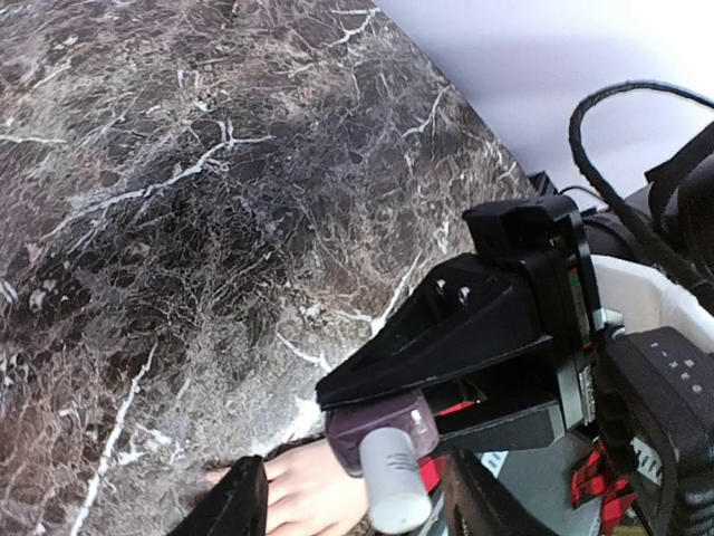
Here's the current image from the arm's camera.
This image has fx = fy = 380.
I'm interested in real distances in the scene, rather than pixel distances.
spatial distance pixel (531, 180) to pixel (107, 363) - 0.70 m
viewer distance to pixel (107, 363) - 0.23 m
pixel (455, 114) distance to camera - 0.53 m
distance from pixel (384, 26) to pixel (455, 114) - 0.18 m
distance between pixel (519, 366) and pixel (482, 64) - 0.59 m
